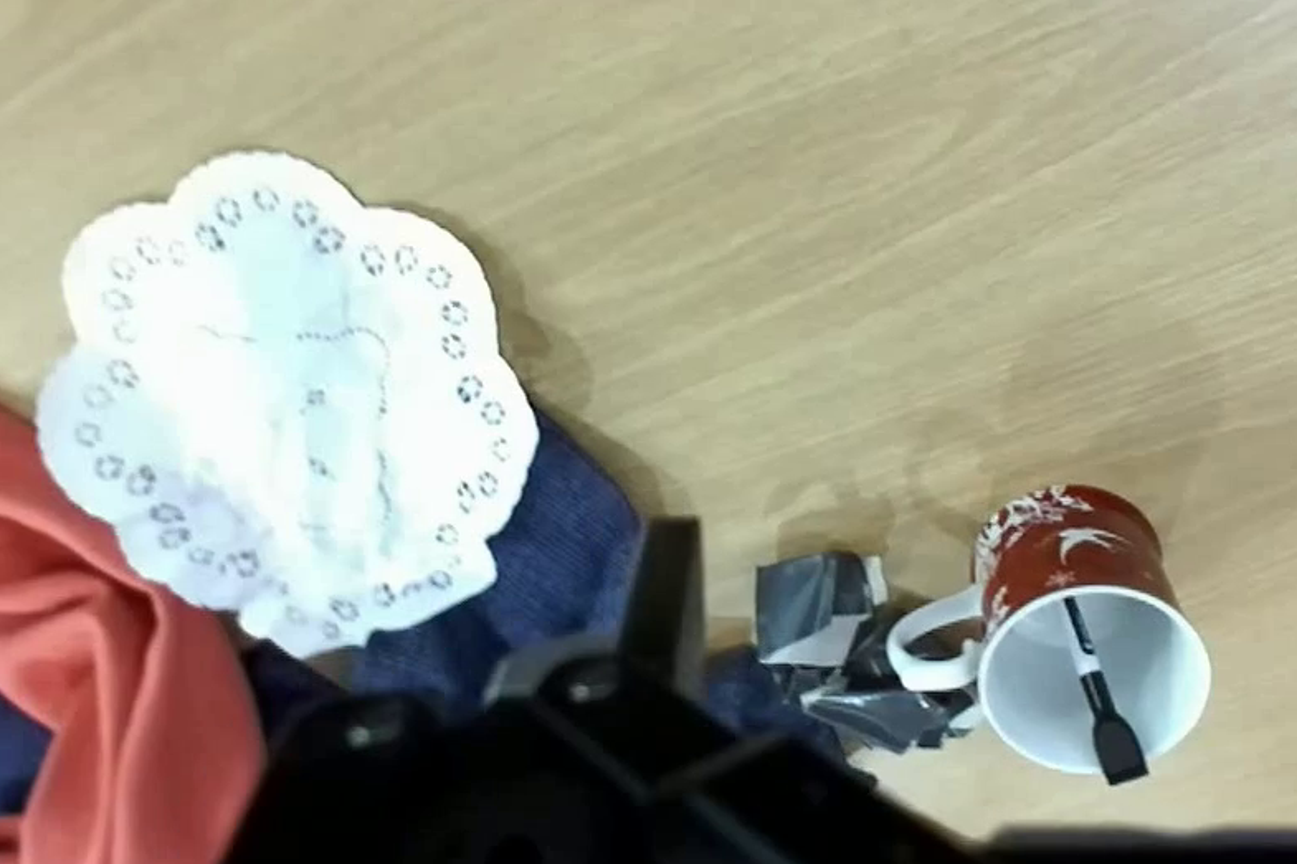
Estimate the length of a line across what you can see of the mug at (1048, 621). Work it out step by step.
Actual span ≈ 11.9 cm
Opposite edges: (973, 555), (1181, 739)
Span in the image = √((1181 - 973)² + (739 - 555)²) = 278 px
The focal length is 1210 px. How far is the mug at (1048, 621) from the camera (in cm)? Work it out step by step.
Depth = focal length · actual span / span in the image = 1210 · 11.9 / 278 = 51.8 cm
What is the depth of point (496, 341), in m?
0.537
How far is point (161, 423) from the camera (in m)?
0.565
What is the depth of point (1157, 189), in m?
0.507
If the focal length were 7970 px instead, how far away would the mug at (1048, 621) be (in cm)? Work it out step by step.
Depth = focal length · actual span / span in the image = 7970 · 11.9 / 278 = 341.2 cm
